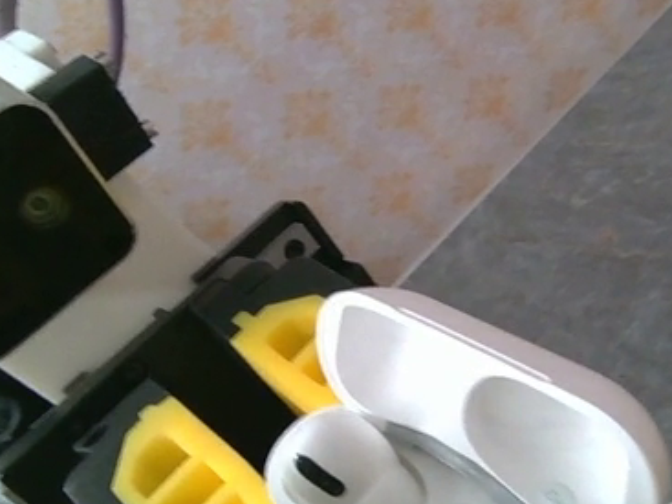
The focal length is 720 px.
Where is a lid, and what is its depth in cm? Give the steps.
Position in the image: (550, 427)
Edges: (462, 455), (532, 345)
Span in the image = √((532 − 462)² + (455 − 345)²) = 130 px
Actual span ≈ 1.8 cm
Distance = focal length × actual span / span in the image = 720 × 1.8 / 130 = 10.0 cm
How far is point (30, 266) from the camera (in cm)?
13.6
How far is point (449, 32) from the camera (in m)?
0.708
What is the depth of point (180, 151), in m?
0.664
